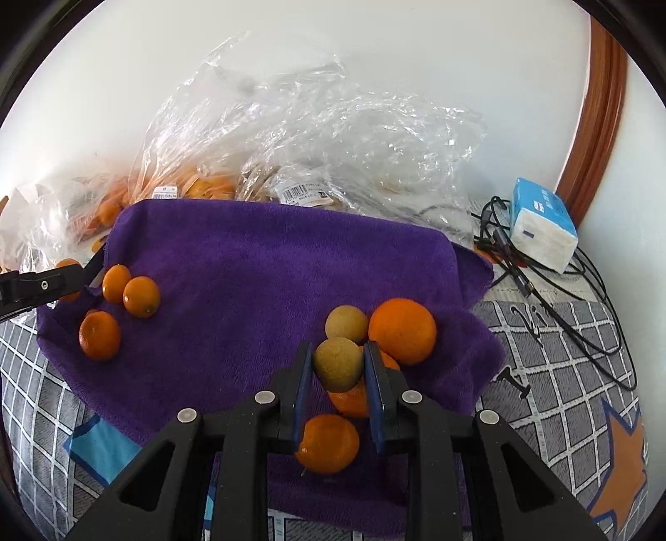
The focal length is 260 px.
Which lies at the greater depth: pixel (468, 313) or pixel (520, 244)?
Pixel (520, 244)
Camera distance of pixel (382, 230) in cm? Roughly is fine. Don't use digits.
Twenty-one centimetres
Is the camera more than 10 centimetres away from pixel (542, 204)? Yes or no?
Yes
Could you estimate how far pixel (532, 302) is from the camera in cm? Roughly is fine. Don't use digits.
Twenty centimetres
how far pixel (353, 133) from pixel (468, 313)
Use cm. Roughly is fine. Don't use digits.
Twenty-two centimetres
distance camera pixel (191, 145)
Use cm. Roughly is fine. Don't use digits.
Twenty-five centimetres
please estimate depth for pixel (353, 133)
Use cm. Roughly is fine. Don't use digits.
Twenty-four centimetres
